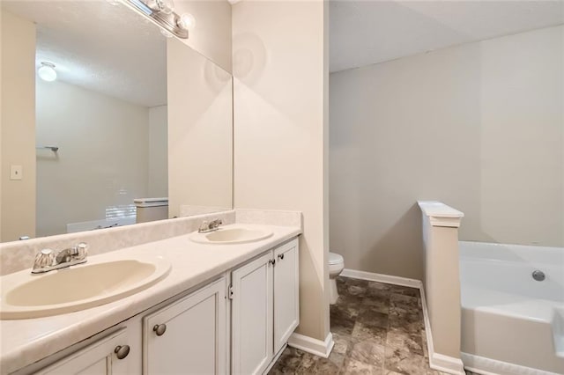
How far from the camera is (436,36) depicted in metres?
2.27

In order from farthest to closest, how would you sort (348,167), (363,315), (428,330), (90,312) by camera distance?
(348,167), (363,315), (428,330), (90,312)

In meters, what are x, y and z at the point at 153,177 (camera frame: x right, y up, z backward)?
(-0.74, 0.06, -1.40)

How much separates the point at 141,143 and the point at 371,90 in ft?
8.11

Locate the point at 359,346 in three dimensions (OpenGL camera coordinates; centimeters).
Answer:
(54, -110, -167)

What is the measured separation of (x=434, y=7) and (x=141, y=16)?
2.12 meters

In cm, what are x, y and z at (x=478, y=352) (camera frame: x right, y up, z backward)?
(122, -102, -150)

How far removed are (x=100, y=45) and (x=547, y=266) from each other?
3539 millimetres

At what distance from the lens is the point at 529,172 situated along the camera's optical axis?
2.15 metres

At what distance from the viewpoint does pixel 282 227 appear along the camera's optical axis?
166 centimetres

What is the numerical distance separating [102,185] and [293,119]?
1165mm

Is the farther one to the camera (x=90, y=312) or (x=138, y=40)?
(x=138, y=40)

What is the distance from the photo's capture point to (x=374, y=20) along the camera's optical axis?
207 cm

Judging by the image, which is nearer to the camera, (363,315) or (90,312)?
(90,312)

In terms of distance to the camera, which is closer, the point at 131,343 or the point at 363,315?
the point at 131,343

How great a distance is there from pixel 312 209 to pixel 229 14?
1651 millimetres

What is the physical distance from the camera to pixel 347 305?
88.0 inches

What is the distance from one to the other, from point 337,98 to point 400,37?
2.83 feet

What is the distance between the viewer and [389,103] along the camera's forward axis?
8.86 feet

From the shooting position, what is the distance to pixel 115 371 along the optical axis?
2.06ft

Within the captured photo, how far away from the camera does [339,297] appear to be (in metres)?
2.41

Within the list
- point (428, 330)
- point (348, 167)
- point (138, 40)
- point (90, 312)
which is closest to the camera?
point (90, 312)

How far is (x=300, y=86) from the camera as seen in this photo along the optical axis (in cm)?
165
